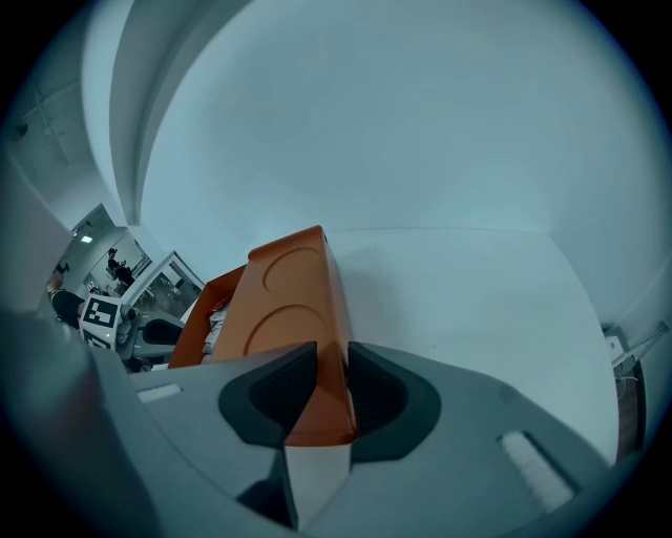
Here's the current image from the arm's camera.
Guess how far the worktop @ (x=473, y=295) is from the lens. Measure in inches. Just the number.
6.6

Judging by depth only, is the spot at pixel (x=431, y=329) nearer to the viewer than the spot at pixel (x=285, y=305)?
No

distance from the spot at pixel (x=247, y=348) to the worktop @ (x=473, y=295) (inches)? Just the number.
10.4

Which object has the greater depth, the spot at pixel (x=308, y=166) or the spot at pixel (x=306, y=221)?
spot at pixel (x=306, y=221)

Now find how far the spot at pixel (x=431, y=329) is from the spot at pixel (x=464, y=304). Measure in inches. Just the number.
2.2

